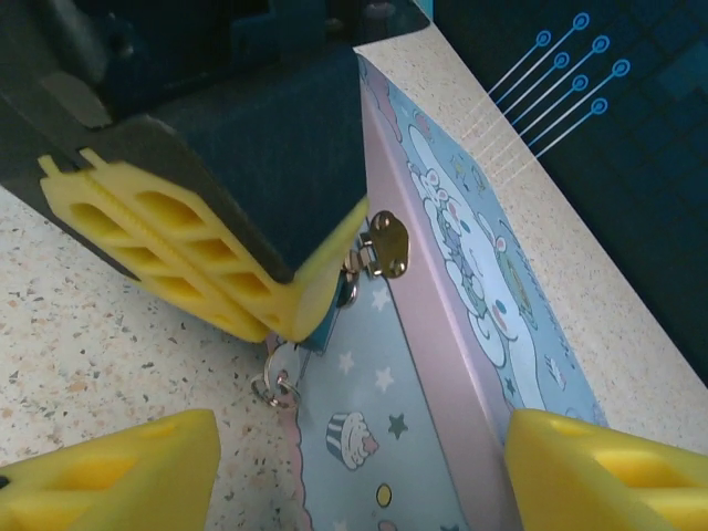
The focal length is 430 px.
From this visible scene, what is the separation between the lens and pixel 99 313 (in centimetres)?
16.9

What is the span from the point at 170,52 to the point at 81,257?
145mm

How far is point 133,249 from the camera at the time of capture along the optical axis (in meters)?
0.092

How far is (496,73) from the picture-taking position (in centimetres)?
57.5

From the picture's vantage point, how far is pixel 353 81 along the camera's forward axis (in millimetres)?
96

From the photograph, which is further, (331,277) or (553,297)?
(553,297)

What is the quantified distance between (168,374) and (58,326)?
0.142ft

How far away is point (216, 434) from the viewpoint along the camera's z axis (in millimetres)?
93

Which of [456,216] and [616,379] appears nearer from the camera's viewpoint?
[456,216]

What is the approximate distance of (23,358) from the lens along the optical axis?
0.148 meters

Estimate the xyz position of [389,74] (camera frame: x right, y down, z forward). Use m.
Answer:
(0.034, -0.195, 0.430)

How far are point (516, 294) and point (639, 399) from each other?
11.54 inches

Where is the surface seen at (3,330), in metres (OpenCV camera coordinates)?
(-0.122, 0.021, 0.149)

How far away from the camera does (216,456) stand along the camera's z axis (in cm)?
9.3

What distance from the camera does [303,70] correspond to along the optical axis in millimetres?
82

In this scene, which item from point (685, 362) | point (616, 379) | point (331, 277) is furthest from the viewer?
point (685, 362)

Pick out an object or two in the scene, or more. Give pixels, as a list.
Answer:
- small metal ring [274, 385]

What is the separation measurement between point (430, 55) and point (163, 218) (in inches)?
20.81
